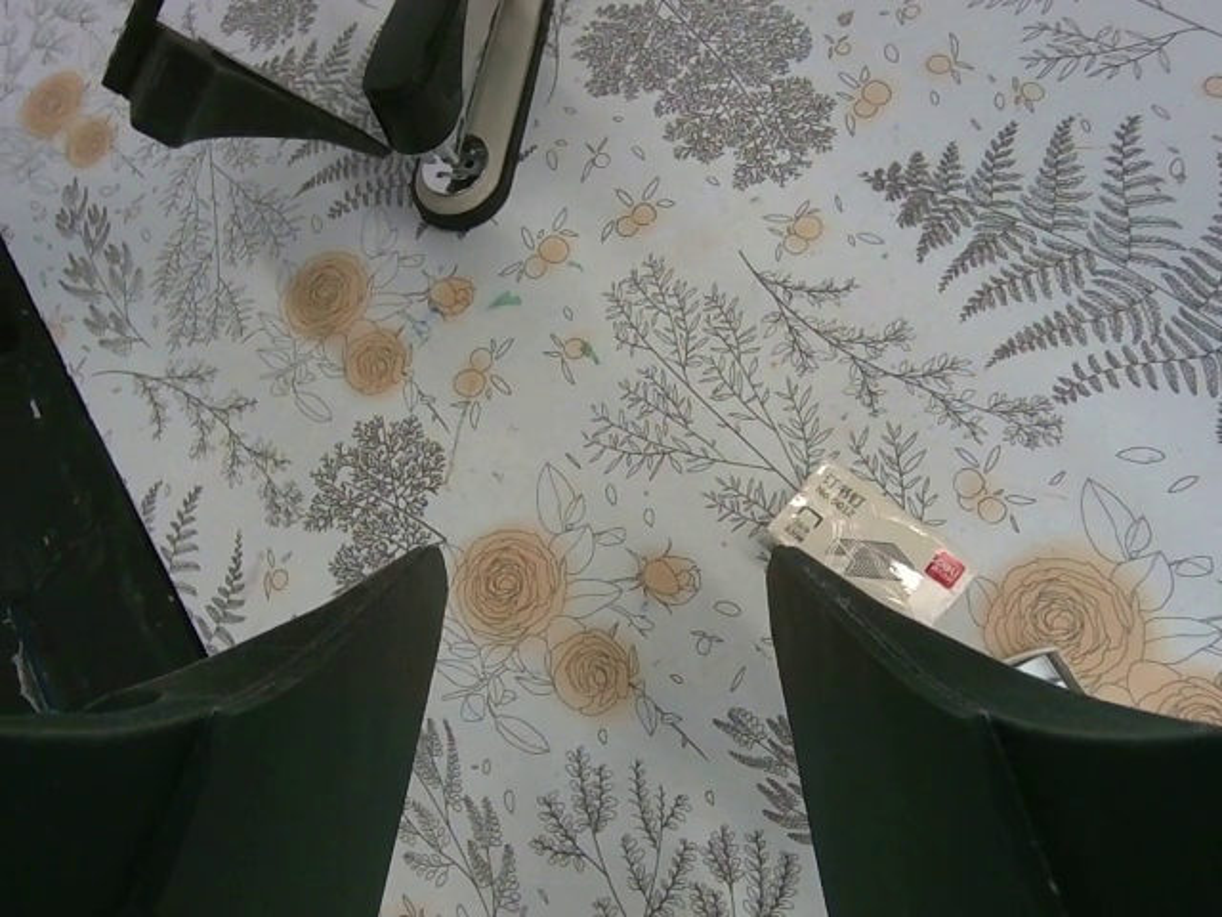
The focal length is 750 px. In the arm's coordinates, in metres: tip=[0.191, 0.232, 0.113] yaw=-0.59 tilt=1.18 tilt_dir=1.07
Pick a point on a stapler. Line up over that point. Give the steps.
Stapler: pixel (447, 85)
Where the gripper would land: (678, 615)
Gap right in the picture ≈ -0.067 m
Gap up in the picture ≈ 0.178 m
Picture right, in the arm's axes = (cos(yaw), sin(yaw)) = (cos(-0.59), sin(-0.59)) = (0.831, -0.556)
Picture up, in the arm's axes = (-sin(yaw), cos(yaw)) = (0.556, 0.831)
Move = gap right · picture right + gap up · picture up = -0.067 · (0.831, -0.556) + 0.178 · (0.556, 0.831) = (0.043, 0.185) m
Target = tip + move = (0.191, 0.232) + (0.043, 0.185) = (0.234, 0.417) m
Length of the move = √(0.043² + 0.185²) = 0.190 m
Already lined up (within 0.02 m)? 0.190 ≥ 0.02, so no
